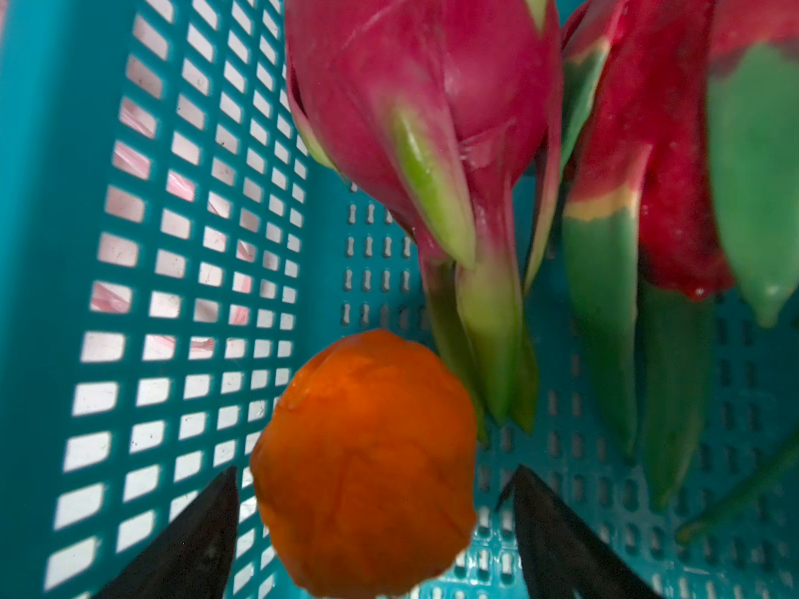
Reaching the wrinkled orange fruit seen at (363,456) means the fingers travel 0.2 cm left, 1.8 cm up and 0.5 cm back.
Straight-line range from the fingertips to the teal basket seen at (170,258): 8.1 cm.
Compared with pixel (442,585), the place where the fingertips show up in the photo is higher.
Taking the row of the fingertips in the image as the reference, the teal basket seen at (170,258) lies above it.
